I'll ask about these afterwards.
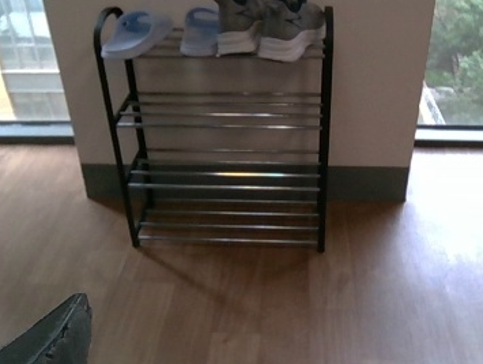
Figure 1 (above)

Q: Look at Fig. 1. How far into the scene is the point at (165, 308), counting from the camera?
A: 114.9 cm.
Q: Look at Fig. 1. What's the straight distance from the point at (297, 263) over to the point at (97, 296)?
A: 45.1 cm.
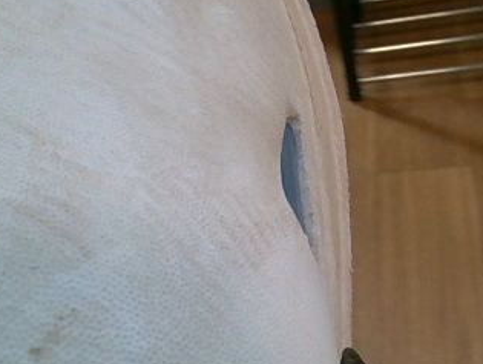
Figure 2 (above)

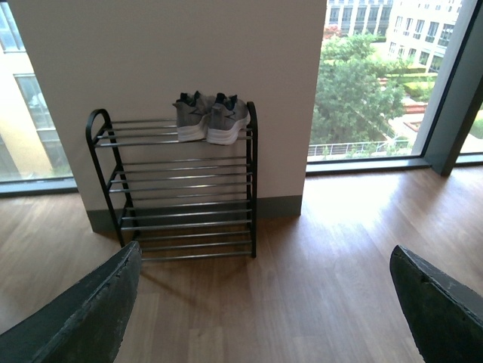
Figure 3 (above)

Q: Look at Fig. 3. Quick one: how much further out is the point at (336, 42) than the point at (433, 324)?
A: 127.3 cm.
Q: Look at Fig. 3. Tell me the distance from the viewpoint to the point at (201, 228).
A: 123.8 cm.
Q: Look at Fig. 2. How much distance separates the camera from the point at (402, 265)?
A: 56.3 cm.
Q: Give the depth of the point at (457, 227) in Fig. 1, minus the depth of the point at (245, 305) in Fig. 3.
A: 40.3 cm.
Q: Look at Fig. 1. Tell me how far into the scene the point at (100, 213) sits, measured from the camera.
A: 145.5 cm.
